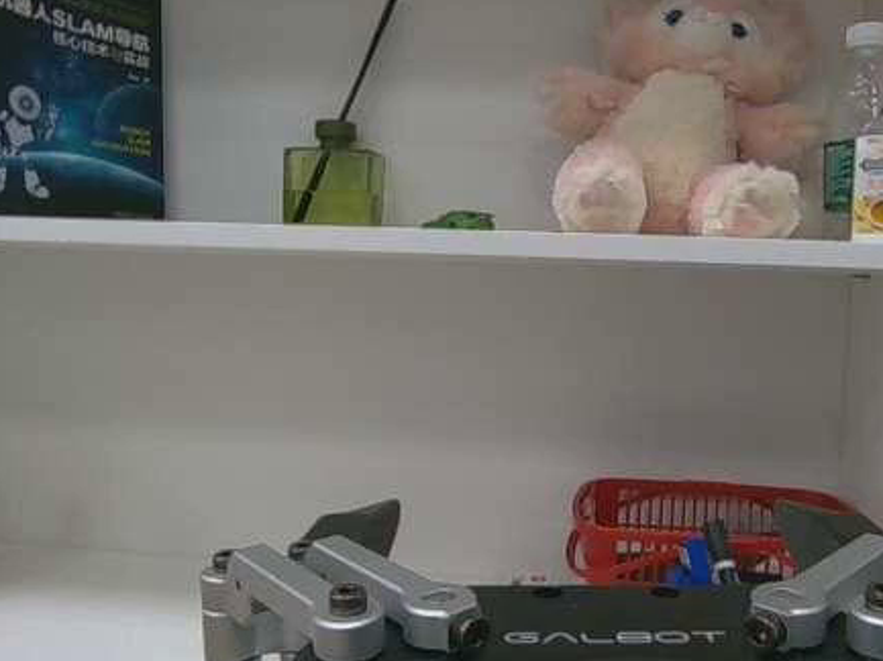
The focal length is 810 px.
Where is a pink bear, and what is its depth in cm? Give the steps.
Location: (688, 137)
Edge pixels: (549, 94), (777, 100)
Span in pixels = √((777 − 549)² + (100 − 94)²) = 228 px
True span ≈ 20.6 cm
Depth = focal length × true span / span in pixels = 810 × 20.6 / 228 = 73.2 cm
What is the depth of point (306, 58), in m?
0.824
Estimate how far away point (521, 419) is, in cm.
82.3
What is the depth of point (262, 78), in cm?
82.9
